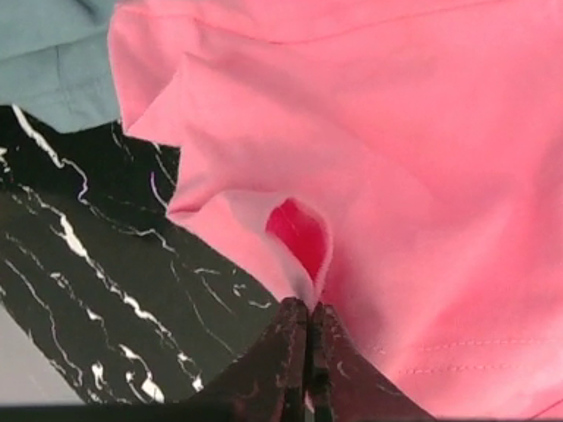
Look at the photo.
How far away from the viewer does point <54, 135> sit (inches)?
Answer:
I'd say 13.1 inches.
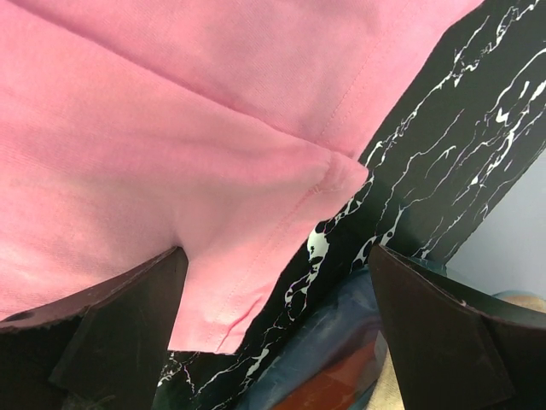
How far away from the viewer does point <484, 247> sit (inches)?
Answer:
I'd say 12.4 inches.
